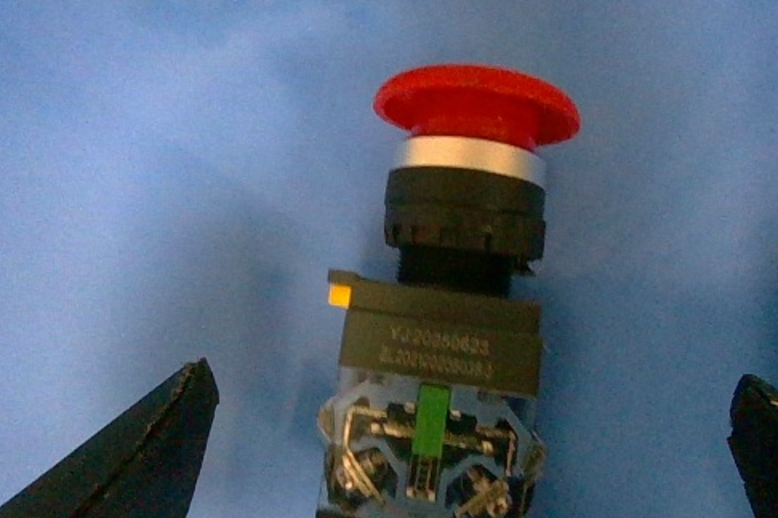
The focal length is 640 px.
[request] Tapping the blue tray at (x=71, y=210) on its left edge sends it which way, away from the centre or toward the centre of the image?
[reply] toward the centre
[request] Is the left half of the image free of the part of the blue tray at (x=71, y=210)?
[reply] no
